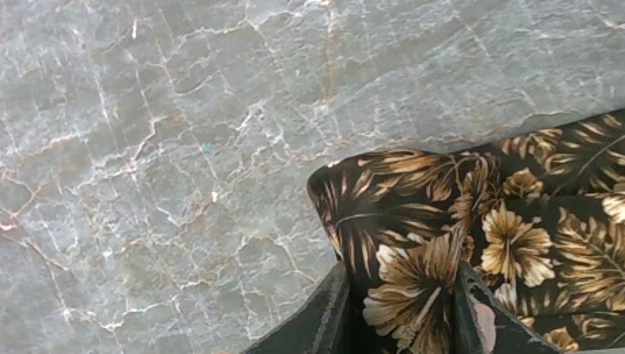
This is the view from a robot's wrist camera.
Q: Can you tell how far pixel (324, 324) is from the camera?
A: The camera sees pixel (324, 324) at a depth of 10.1 centimeters.
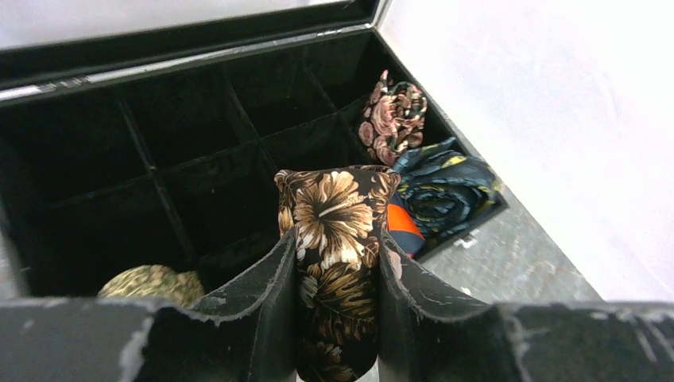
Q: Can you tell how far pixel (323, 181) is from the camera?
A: The camera sees pixel (323, 181) at a depth of 11.7 centimeters.
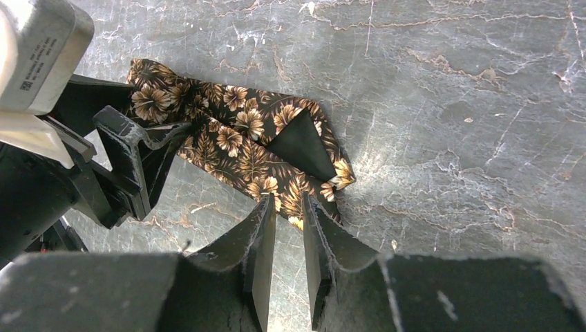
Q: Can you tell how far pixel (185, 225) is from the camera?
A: The camera sees pixel (185, 225) at a depth of 26.2 centimeters.
